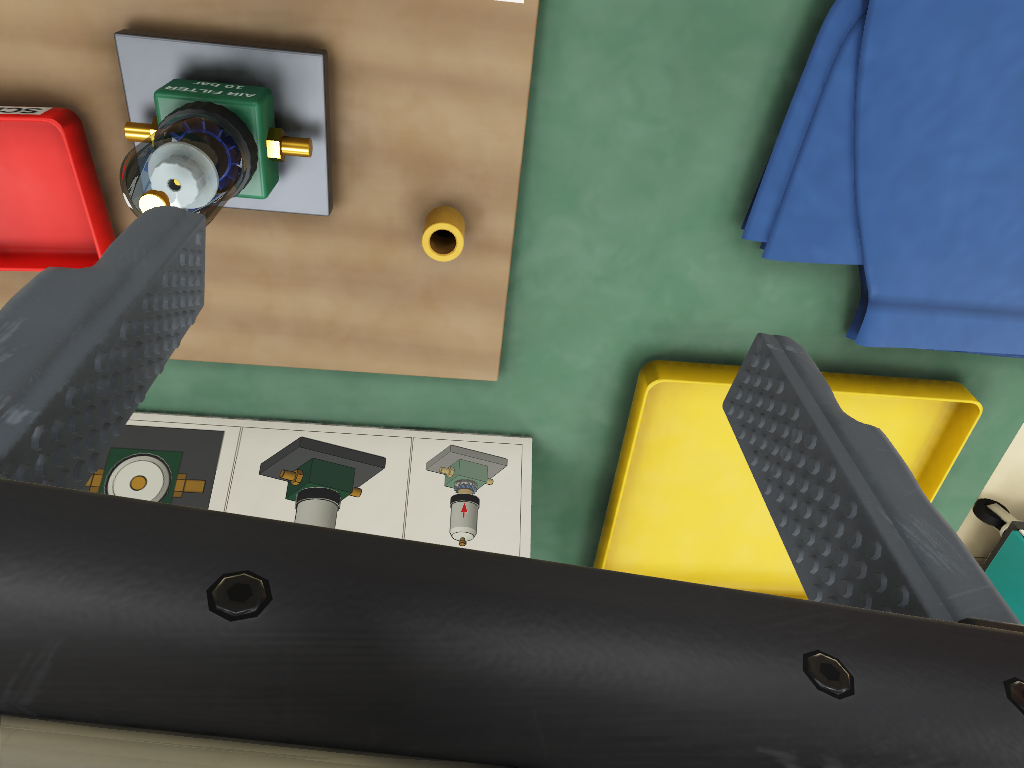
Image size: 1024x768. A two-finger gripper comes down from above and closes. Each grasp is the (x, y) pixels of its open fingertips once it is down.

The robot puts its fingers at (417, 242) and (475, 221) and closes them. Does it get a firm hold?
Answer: Yes

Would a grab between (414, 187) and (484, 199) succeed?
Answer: No

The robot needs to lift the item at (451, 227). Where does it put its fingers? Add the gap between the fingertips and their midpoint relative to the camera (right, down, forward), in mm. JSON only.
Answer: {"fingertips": [[409, 223], [477, 232]], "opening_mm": 51, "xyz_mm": [-51, -116, 552]}

